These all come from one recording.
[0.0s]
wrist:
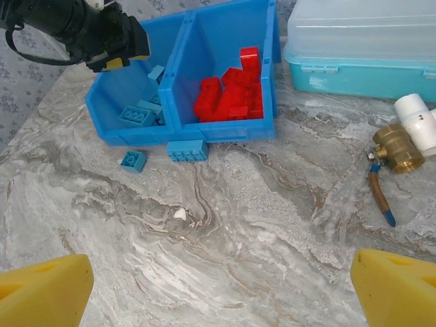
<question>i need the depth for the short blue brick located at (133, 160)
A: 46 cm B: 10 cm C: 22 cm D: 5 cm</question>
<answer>A</answer>
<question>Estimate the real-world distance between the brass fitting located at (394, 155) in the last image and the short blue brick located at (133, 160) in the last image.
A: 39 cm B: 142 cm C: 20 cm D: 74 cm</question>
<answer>A</answer>
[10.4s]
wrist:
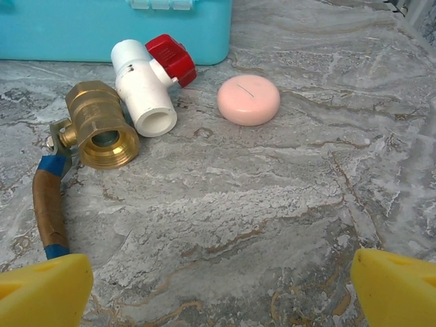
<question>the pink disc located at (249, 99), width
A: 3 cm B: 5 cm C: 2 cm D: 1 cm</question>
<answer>B</answer>
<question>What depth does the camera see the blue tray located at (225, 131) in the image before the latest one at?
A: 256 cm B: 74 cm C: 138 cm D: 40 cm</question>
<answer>D</answer>
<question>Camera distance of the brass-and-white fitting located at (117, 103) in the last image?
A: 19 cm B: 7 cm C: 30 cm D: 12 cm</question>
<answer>A</answer>
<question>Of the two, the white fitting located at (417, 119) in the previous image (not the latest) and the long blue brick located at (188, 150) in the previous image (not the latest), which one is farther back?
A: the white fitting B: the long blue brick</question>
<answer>B</answer>
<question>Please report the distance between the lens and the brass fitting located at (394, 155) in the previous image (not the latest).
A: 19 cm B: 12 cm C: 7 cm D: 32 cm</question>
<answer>D</answer>
